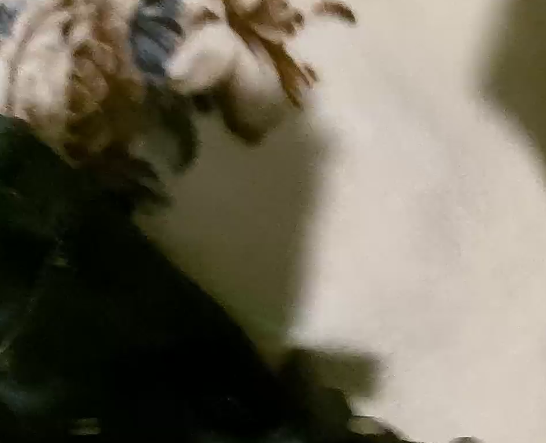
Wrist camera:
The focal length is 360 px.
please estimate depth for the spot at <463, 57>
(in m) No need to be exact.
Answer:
The camera is separated from the spot at <463, 57> by 0.08 meters.
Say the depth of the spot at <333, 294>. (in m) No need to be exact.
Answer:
The distance from the camera to the spot at <333, 294> is 0.09 meters.
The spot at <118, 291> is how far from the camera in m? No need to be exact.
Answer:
The distance from the camera to the spot at <118, 291> is 0.09 meters.
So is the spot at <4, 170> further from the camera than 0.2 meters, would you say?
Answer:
Nope.
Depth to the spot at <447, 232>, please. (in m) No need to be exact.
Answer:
By my estimate, the spot at <447, 232> is 0.08 meters from the camera.
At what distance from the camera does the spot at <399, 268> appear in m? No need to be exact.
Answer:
From the lens, the spot at <399, 268> is about 0.09 meters away.
